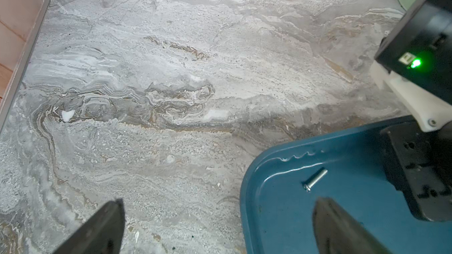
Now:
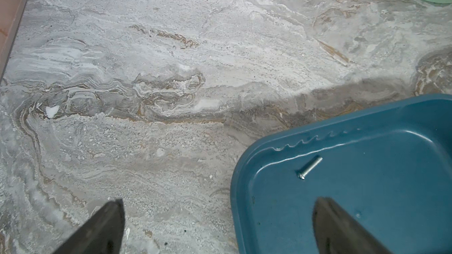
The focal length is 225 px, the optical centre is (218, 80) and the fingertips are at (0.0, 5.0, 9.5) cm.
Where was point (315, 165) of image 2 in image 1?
[320, 177]
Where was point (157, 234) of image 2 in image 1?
[165, 238]
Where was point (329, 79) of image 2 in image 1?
[334, 94]
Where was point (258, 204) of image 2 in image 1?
[264, 212]
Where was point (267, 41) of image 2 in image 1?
[275, 56]
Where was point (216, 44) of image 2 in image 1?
[226, 57]
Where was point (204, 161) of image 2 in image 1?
[212, 169]
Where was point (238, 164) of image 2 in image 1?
[246, 173]
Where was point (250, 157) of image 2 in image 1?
[257, 167]
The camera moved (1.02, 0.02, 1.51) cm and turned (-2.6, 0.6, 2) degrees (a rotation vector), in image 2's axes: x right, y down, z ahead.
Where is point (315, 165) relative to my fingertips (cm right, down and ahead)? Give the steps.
Same point in image 1: (320, 177)
Lens distortion: small
With the camera's turn undone = (320, 177) rotated by (2.6, -0.6, -2) degrees = (318, 161)
Parallax in y = 161 - 165 = -4 px, too small to triangulate
Estimated depth ~ 24.9 cm
Right of the camera ~ 10.7 cm
Down from the camera ~ 8.9 cm
From the fingertips = (right, down, depth) - fingertips = (10.7, 8.9, 24.9) - (0.0, 5.0, 9.5) = (10.7, 3.9, 15.4) cm
Would closing now pinch that exact spot? no
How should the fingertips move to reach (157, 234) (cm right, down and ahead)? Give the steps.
Same point in image 1: (165, 238)
Lens distortion: small
With the camera's turn undone = (165, 238) rotated by (2.6, -0.6, -2) degrees = (169, 225)
Parallax in x = 169 - 157 = 12 px
Pixels from centre = 169 - 218 = -49 px
Depth = (focal length * move right - pixels from centre * move ahead) / parallax = (225 * 1.02 - (-49) * 1.51) / 12 = (229.5 - (-73.99)) / 12 = 303.49 / 12 = 25.3 cm
Right of the camera ~ -6.9 cm
Down from the camera ~ 16.3 cm
From the fingertips = (right, down, depth) - fingertips = (-6.9, 16.3, 25.3) - (0.0, 5.0, 9.5) = (-6.9, 11.3, 15.8) cm
Would closing now pinch that exact spot? no
